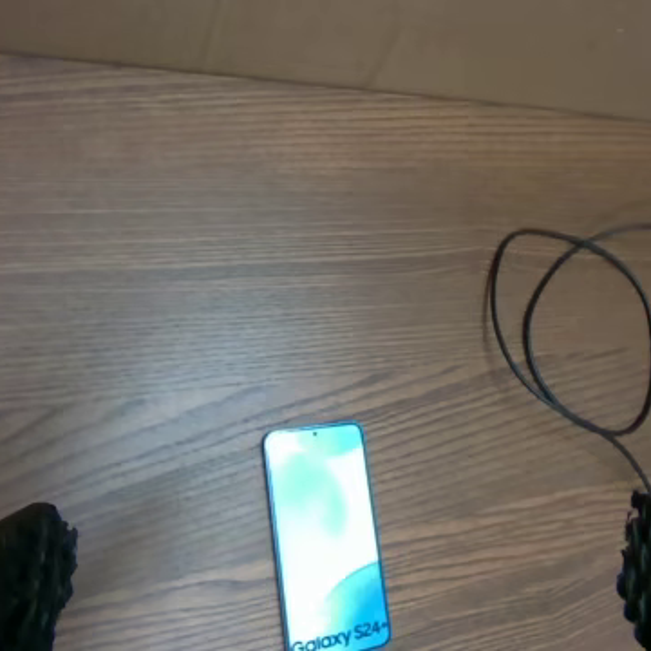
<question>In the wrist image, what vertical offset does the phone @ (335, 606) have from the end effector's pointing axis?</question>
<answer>Down by 282 millimetres</answer>
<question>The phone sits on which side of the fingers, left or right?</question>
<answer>Left</answer>
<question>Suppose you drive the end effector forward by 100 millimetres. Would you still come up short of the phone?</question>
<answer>Yes</answer>
